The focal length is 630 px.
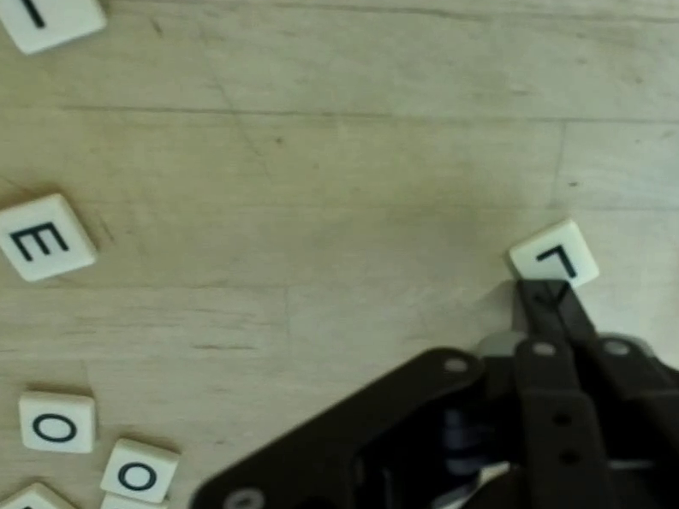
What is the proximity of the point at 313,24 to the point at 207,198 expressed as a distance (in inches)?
1.96

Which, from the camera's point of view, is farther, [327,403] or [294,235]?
[327,403]

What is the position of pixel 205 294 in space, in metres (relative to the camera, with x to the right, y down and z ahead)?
(-0.035, 0.011, 0.173)

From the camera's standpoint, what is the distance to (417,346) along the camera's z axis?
0.178 m

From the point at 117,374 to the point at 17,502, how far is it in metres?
0.057

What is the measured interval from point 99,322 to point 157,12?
8.3cm

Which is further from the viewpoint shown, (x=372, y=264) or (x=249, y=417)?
(x=249, y=417)

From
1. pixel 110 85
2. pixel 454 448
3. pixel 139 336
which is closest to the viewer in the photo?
pixel 454 448

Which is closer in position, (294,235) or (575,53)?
(575,53)

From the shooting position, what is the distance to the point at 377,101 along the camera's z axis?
0.147m

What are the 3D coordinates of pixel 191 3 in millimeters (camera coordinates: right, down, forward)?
(-31, -54, 140)

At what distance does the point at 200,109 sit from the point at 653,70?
10.6 centimetres

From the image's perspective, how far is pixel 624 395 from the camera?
0.103 meters

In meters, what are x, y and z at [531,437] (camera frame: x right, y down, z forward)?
(0.028, 0.027, 0.089)

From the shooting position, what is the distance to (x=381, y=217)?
161mm

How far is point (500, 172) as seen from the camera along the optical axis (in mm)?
153

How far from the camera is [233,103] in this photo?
149 mm

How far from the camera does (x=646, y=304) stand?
0.555 ft

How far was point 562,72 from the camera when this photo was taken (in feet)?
0.464

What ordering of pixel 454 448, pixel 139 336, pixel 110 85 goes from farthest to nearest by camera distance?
1. pixel 139 336
2. pixel 110 85
3. pixel 454 448

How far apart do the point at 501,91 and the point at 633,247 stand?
5.8 centimetres

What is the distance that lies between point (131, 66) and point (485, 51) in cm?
7.9

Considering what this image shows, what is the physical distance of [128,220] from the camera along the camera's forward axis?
0.164 m
